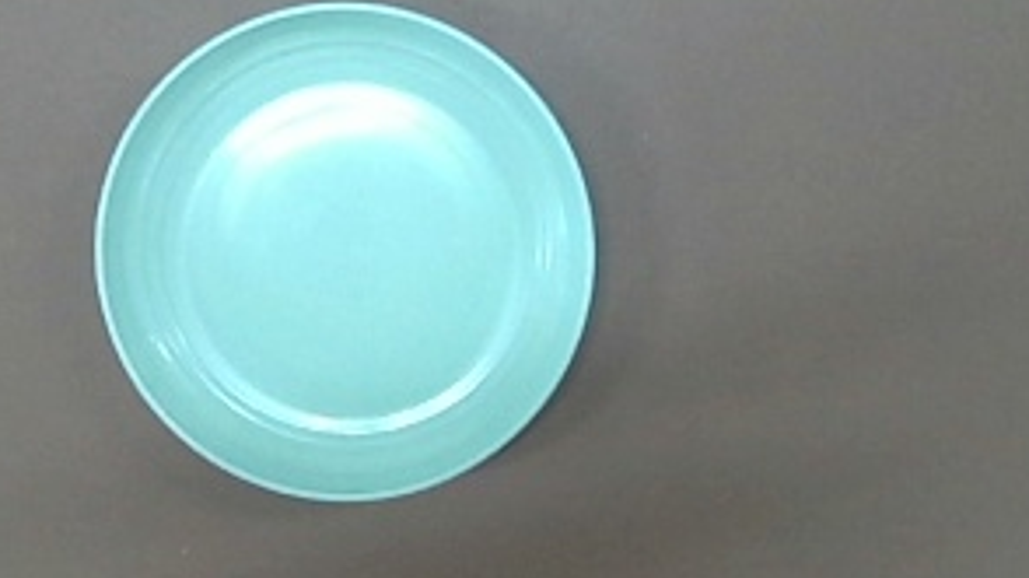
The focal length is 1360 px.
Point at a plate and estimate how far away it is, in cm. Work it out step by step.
Pixel: (348, 208)
Edge pixels: (99, 252), (593, 252)
Apparent size = 593 − 99 = 494 px
True size ≈ 19.6 cm
Depth = focal length × true size ÷ apparent size = 1360 × 19.6 ÷ 494 = 54.0 cm
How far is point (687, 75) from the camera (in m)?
0.546
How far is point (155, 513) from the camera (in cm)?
57.8
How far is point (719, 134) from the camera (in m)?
0.548
